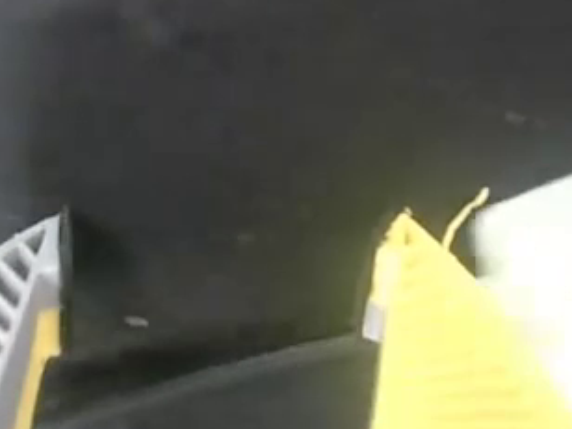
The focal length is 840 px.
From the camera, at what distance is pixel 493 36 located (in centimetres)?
12.6

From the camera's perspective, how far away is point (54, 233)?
0.114 meters

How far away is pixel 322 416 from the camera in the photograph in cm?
14.1

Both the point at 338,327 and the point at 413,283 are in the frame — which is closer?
the point at 413,283

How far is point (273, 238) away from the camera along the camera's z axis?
12.9 cm

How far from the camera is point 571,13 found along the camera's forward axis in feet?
0.416

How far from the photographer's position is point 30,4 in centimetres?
11.0

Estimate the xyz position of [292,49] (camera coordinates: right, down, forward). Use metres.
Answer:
(0.001, -0.024, 0.120)

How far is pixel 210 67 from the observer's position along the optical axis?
11.9 centimetres

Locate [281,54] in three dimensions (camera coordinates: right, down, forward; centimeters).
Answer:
(0.0, -2.3, 12.0)

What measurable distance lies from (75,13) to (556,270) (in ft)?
0.247

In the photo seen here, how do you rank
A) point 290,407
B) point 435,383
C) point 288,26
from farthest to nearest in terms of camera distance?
point 290,407
point 288,26
point 435,383

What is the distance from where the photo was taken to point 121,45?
0.377 ft

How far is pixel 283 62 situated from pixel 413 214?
3.1 centimetres

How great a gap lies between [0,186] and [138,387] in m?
0.039

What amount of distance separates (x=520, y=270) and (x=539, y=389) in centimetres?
3.2

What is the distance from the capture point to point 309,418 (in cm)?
14.1

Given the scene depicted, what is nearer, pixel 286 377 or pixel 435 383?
pixel 435 383

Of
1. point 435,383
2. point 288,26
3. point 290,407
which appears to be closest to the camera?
point 435,383

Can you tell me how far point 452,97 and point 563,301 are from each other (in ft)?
0.104

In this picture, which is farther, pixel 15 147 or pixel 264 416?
pixel 264 416

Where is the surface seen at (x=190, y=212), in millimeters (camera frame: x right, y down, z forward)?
(-14, 0, 125)

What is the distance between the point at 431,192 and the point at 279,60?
3.1 cm
